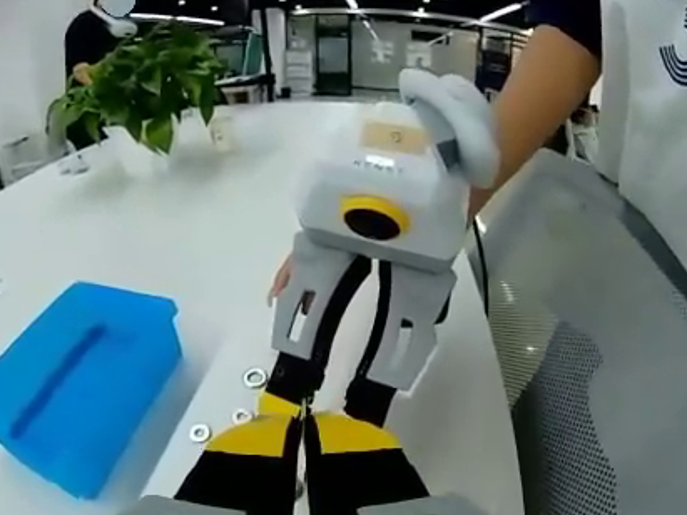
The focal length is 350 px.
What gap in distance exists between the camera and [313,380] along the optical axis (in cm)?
16.2

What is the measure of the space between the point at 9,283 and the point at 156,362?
1.062ft

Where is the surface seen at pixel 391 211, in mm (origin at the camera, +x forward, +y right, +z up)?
(128, 18, 17)

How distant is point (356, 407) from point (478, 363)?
165mm

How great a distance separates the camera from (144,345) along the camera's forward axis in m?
0.21

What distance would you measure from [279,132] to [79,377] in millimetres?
931

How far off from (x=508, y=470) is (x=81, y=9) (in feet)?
12.62

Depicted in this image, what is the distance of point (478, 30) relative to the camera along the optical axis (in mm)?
4849

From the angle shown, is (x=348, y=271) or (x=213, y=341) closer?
(x=348, y=271)

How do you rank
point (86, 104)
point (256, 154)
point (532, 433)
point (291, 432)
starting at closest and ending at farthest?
point (291, 432)
point (532, 433)
point (86, 104)
point (256, 154)

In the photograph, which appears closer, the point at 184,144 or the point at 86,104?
the point at 86,104

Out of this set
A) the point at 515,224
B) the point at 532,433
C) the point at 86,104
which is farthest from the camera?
the point at 86,104

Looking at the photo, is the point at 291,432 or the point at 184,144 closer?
the point at 291,432

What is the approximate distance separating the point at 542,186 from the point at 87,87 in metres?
0.79

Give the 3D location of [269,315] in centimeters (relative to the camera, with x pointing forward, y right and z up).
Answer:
(32.0, -6.8, -5.4)

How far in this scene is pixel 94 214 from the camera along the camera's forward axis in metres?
0.50

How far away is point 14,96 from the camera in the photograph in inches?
64.90

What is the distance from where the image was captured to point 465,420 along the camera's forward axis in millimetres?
227

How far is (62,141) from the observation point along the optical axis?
5.902ft

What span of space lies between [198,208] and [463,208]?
471 millimetres

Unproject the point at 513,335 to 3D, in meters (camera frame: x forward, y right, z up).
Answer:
(0.321, 0.174, -0.077)

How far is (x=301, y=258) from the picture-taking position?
0.593ft

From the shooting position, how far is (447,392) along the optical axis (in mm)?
250
